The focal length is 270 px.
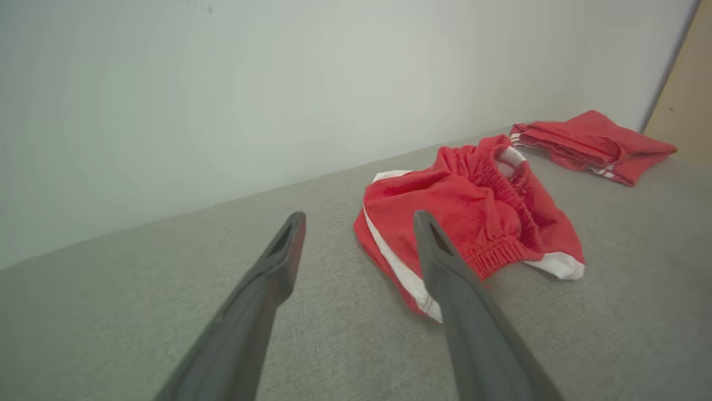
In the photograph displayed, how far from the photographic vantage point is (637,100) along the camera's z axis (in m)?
0.879

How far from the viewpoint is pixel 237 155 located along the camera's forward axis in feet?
1.691

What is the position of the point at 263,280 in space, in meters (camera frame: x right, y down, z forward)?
(-0.027, 0.019, 0.075)

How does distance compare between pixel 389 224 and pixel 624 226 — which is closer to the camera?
pixel 389 224

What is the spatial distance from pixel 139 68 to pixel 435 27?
54.7cm

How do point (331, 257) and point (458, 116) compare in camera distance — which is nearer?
point (331, 257)

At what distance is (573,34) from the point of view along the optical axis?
679 mm

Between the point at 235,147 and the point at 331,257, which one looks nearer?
the point at 331,257

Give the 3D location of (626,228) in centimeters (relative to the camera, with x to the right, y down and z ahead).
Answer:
(29.1, 1.7, 27.6)

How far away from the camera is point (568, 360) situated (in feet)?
0.597

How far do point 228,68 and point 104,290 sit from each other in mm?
376

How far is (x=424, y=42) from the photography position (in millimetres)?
548

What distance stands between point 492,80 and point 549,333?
0.654 meters

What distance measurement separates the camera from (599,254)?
0.252 metres

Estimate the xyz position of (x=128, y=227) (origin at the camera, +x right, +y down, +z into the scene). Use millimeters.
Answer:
(-439, 27, 495)

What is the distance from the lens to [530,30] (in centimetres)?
62.7

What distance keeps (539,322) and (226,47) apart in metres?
0.556

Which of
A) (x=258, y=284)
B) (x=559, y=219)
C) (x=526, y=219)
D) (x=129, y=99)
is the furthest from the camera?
(x=129, y=99)

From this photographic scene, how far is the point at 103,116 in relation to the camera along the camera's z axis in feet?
1.334

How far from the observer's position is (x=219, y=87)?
45.2 cm

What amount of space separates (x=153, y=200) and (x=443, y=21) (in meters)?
0.680

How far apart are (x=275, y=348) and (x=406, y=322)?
0.337 ft

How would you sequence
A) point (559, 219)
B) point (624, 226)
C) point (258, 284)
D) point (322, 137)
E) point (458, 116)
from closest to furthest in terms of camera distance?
point (258, 284) < point (559, 219) < point (624, 226) < point (322, 137) < point (458, 116)
